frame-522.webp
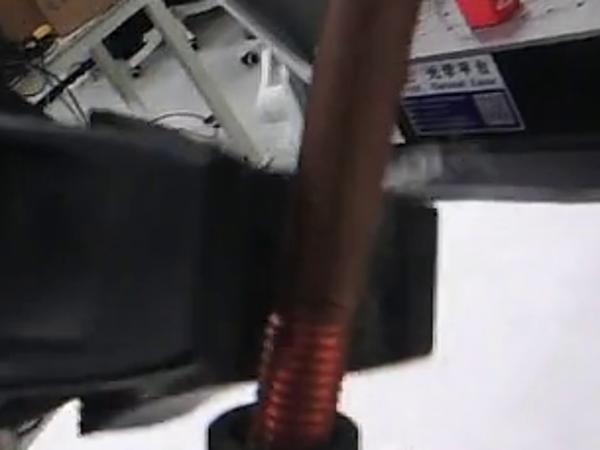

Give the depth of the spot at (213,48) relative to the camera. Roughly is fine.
275 cm.
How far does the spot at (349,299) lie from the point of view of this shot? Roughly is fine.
10 cm.
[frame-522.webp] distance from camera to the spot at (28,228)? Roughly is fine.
12 cm.
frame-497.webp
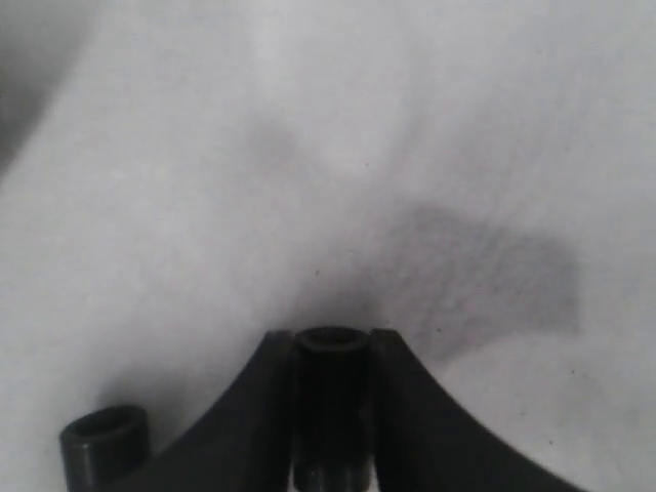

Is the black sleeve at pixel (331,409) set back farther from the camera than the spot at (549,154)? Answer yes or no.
No.
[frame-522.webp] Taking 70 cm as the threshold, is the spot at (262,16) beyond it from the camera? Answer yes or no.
Yes.
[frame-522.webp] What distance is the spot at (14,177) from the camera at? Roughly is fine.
12 cm.
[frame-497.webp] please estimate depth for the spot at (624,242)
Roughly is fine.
13 cm.
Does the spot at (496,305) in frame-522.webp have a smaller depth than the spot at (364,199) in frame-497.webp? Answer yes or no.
No.
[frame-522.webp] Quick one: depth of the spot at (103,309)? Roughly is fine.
11 cm.
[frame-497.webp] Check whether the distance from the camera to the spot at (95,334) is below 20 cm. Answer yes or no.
Yes.
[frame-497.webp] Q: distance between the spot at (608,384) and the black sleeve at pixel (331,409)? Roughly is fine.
8 cm.
